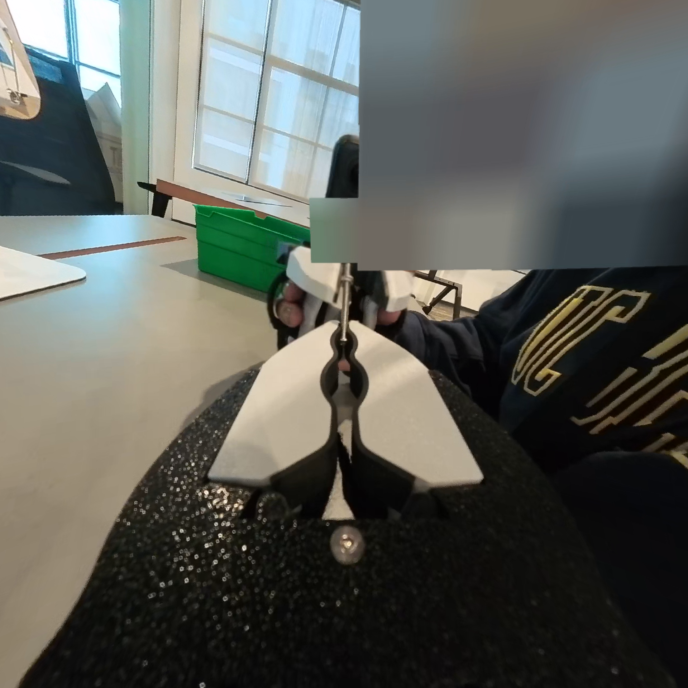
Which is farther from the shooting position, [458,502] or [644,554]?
[644,554]

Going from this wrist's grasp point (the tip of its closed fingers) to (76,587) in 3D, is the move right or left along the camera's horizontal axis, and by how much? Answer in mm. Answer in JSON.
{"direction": "left", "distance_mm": 107}

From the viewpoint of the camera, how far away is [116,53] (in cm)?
321.9

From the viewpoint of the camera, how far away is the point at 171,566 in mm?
47

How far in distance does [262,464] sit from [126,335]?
0.924 feet

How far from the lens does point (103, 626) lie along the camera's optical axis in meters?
0.043

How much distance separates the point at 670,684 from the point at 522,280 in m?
0.390

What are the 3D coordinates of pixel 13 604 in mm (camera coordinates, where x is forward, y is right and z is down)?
(106, -122, 96)

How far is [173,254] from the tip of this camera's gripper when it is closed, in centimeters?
52.8

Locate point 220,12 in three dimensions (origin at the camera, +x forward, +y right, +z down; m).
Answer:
(3.195, -1.370, -3.671)

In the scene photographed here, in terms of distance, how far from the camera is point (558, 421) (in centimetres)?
19.7

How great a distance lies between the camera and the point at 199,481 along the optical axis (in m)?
0.063

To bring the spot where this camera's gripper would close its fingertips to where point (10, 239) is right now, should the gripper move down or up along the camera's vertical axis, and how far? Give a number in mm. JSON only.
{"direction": "up", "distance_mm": 130}

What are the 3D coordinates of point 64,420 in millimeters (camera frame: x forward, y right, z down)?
(178, -172, 47)

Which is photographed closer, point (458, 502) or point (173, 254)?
point (458, 502)

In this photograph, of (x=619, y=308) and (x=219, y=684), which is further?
(x=619, y=308)

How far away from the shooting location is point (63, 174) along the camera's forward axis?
975 millimetres

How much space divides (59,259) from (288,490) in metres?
0.495

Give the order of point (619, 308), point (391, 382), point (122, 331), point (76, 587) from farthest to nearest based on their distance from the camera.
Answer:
point (122, 331) → point (619, 308) → point (76, 587) → point (391, 382)

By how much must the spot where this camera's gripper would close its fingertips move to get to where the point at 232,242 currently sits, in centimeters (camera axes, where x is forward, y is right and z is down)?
(31.4, -17.8, -15.2)

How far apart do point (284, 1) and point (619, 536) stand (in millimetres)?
4946

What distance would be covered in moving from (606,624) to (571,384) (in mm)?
184

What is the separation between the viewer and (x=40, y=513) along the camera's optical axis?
132mm

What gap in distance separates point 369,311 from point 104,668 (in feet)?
0.517

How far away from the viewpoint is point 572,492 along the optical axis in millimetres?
167

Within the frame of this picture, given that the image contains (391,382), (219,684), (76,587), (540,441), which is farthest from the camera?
(540,441)

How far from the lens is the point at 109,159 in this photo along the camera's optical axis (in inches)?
129.48
